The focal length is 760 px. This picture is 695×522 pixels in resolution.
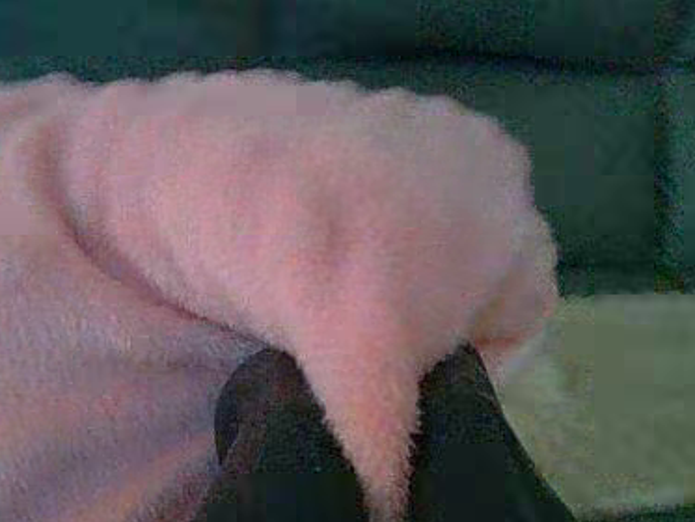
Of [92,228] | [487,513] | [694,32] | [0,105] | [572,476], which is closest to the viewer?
[487,513]

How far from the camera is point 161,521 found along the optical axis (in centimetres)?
8.5

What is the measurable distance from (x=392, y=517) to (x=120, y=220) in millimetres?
62

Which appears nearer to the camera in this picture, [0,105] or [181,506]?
[181,506]

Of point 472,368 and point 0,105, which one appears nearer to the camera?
point 472,368

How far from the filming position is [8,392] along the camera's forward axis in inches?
3.57

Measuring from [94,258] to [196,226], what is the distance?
2.1 cm

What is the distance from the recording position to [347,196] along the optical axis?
3.44 inches

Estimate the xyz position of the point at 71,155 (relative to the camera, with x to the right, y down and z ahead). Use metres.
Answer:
(-0.045, -0.017, 0.122)

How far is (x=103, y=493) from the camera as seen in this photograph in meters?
0.086

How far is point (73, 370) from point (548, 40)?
2.844ft

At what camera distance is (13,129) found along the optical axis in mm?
137

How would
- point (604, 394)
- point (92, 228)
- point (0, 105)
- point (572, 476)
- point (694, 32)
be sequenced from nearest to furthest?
point (92, 228), point (0, 105), point (572, 476), point (604, 394), point (694, 32)

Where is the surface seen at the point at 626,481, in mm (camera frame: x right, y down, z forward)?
(187, 148, 505)

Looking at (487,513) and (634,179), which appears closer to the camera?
(487,513)

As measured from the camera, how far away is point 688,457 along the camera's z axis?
534 mm

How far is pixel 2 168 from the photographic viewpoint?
0.397 ft

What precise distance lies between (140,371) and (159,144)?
36 millimetres

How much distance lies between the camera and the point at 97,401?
9.2 centimetres

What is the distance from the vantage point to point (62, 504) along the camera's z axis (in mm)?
84

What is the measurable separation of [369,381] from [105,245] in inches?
2.13

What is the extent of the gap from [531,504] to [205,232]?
0.170 feet

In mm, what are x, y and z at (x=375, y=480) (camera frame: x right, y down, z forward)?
(2, 19, 65)
